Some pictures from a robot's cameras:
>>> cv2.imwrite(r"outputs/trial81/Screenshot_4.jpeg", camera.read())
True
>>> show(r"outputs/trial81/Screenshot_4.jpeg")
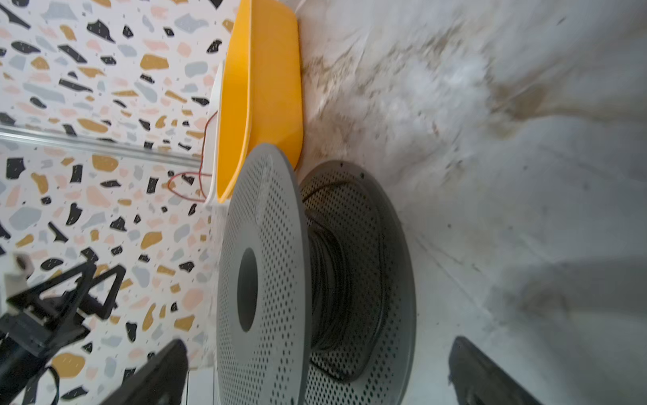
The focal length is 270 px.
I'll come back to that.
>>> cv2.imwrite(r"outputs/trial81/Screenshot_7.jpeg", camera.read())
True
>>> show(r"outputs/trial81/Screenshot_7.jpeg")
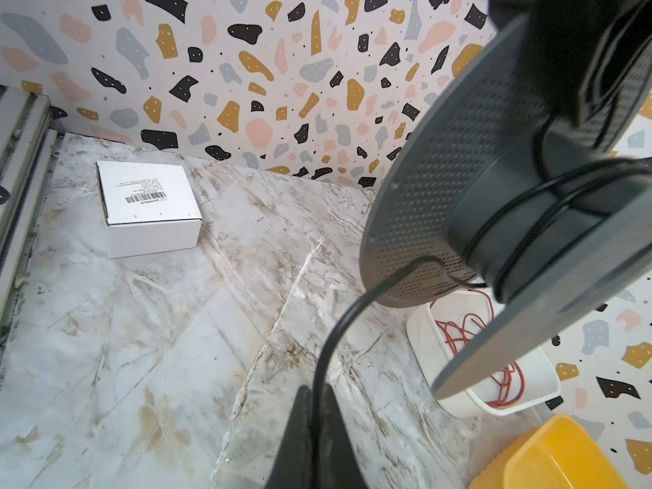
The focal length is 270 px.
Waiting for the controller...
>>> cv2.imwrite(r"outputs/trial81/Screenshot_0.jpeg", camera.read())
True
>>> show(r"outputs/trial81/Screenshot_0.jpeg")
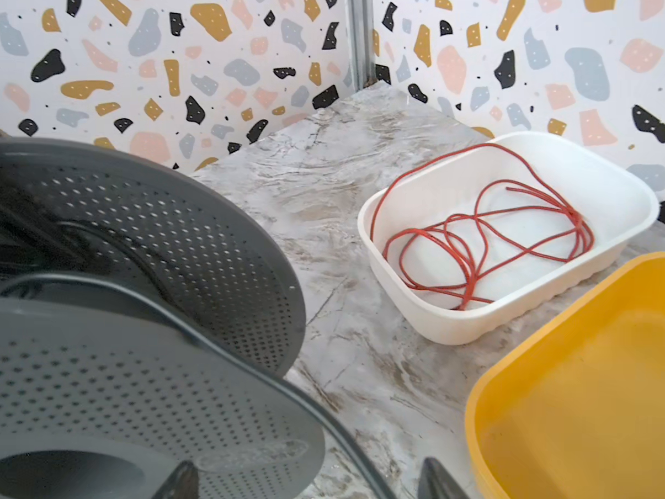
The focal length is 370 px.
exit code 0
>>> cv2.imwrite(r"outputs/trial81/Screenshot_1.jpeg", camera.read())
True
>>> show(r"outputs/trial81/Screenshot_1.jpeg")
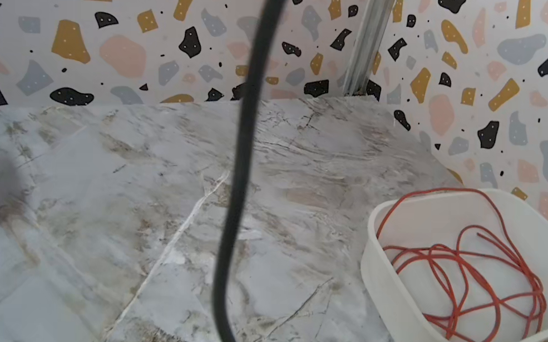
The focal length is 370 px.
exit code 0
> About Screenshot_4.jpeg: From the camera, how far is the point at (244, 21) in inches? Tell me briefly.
It's 14.5 inches away.
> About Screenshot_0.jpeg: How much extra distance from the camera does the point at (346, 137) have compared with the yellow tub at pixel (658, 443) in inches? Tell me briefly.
Estimated 12.6 inches.
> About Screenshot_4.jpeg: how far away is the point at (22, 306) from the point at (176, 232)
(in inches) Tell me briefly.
Roughly 21.4 inches.
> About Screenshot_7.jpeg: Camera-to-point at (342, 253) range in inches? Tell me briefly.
About 19.0 inches from the camera.
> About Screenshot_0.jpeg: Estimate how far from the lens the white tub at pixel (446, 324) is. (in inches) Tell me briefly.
11.8 inches, roughly.
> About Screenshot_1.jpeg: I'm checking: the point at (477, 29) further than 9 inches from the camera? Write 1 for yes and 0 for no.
1
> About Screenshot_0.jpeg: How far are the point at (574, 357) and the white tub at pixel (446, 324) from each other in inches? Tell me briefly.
4.4 inches
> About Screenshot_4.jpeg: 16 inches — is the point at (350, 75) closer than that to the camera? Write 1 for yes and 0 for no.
1
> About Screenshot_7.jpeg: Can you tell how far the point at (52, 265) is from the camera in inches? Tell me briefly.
10.0 inches from the camera.
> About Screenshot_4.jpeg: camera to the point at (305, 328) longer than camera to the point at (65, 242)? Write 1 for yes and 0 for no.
0
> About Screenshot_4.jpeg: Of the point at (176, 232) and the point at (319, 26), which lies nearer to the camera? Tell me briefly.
That would be the point at (319, 26).
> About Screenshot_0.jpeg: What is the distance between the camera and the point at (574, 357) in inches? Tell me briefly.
The depth is 12.5 inches.
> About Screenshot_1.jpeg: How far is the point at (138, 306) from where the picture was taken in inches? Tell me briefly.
Somewhere near 12.8 inches.
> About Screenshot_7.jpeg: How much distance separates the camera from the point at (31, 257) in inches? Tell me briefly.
The camera is 9.9 inches from the point at (31, 257).
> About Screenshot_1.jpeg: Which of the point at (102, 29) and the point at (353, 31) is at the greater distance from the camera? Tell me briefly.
The point at (353, 31) is further away.
